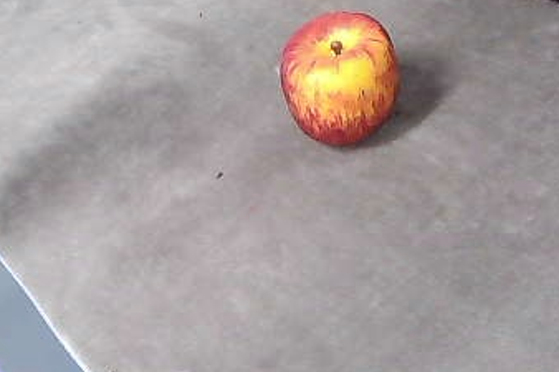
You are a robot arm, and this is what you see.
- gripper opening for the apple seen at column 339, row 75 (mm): 70
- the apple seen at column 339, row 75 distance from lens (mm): 428
